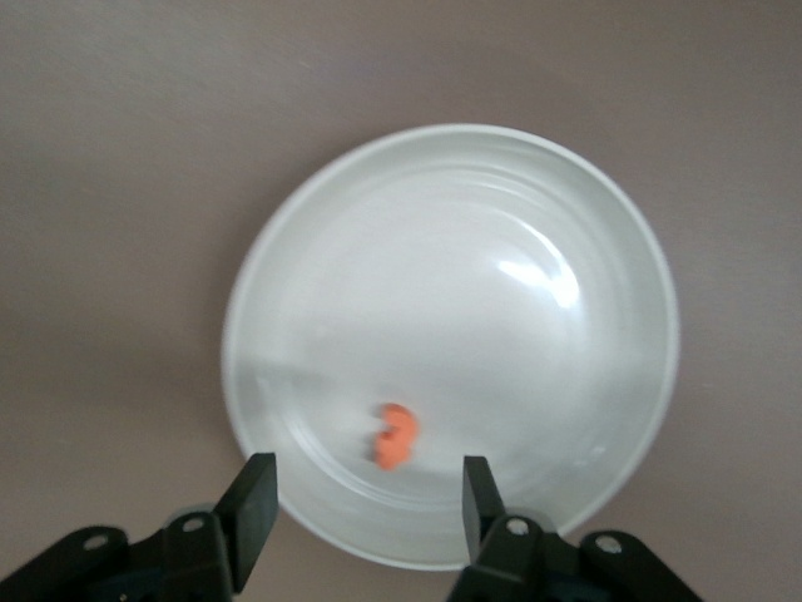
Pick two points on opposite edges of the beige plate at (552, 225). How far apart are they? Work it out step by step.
Physical span ≈ 19.9 cm
Edges: (230, 418), (668, 269)
Span in the image = √((668 - 230)² + (418 - 269)²) = 463 px
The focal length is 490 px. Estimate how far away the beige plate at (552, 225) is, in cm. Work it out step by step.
Depth = focal length × physical span / span in the image = 490 × 19.9 / 463 = 21.1 cm
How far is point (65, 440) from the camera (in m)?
0.217
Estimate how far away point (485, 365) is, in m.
0.231
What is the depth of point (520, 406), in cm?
23.6
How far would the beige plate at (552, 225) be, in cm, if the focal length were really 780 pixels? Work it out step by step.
Depth = focal length × physical span / span in the image = 780 × 19.9 / 463 = 33.5 cm
